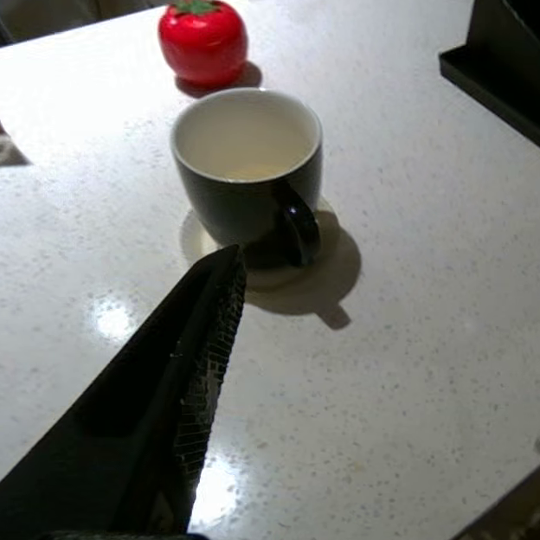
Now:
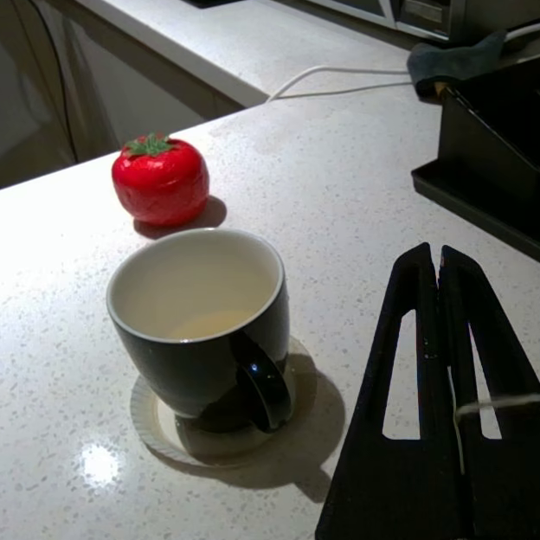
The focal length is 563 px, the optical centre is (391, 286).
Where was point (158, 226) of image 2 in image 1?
[199, 85]
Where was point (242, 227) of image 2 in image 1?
[281, 91]
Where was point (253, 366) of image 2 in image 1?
[292, 209]
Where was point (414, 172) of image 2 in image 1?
[442, 56]
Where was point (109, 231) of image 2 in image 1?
[153, 86]
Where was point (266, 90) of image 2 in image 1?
out of view
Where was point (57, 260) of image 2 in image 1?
[107, 109]
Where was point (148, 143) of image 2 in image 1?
[193, 2]
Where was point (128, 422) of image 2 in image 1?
[178, 253]
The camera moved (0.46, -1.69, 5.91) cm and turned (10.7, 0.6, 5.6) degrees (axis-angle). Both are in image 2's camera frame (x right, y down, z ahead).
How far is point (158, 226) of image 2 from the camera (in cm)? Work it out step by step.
In image 1: (199, 85)
Lens distortion: small
With the camera's turn undone = (199, 85) rotated by (-10.7, -0.6, -5.6) degrees = (188, 215)
Shift in x = 188 - 158 = 30 px
Pixels from centre = 188 - 391 = -203 px
Depth = (focal length * move right - pixels from centre * move ahead) / shift = (563 * 0.46 - (-203) * 5.91) / 30 = (258.98 - (-1199.73)) / 30 = 1458.71 / 30 = 48.6 cm
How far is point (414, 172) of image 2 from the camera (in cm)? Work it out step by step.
In image 1: (442, 56)
Lens distortion: small
With the camera's turn undone = (442, 56) rotated by (-10.7, -0.6, -5.6) degrees = (417, 168)
Shift in y = 168 - 172 = -4 px, too small to triangulate
Depth by eye ≈ 52.6 cm
